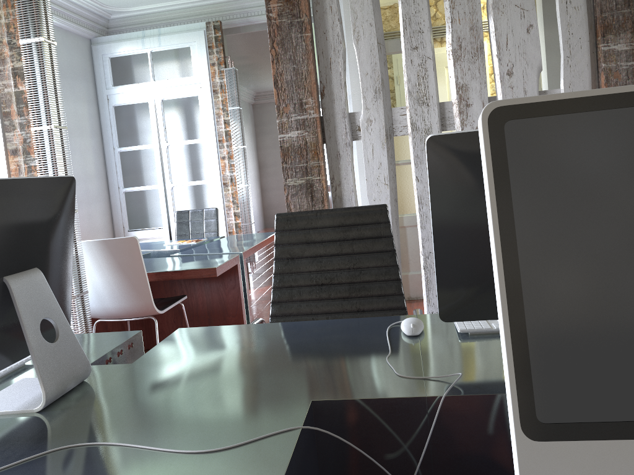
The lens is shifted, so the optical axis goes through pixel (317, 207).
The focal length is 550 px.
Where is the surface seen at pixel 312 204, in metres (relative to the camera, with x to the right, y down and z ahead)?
(-0.02, -0.01, 2.29)

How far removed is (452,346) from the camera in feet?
4.15

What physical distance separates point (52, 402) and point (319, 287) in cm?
100

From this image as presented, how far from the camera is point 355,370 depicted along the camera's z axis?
117cm

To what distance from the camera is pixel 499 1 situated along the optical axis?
7.09ft

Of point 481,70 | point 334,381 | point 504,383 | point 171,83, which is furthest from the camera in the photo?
point 171,83

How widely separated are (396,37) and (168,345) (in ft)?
15.7

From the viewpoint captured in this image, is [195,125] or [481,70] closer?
[481,70]

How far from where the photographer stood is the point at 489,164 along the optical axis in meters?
0.54

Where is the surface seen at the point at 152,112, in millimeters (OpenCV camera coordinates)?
(-1719, -991, 5732)

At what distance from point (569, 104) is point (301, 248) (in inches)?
59.7

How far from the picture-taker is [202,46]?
5587 mm

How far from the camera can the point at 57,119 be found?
254 cm

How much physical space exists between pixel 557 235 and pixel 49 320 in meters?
1.09

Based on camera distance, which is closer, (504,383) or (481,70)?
(504,383)

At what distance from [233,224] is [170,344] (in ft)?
13.8

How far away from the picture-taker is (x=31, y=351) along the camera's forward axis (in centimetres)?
112

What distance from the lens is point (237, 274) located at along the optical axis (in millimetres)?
3663

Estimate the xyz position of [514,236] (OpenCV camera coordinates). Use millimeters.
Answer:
(191, 29, 532)

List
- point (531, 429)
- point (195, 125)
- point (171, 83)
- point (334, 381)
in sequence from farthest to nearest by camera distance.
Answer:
point (195, 125) → point (171, 83) → point (334, 381) → point (531, 429)

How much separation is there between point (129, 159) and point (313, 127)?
4.45 m

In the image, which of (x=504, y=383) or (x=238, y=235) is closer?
(x=504, y=383)

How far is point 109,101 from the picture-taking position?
228 inches
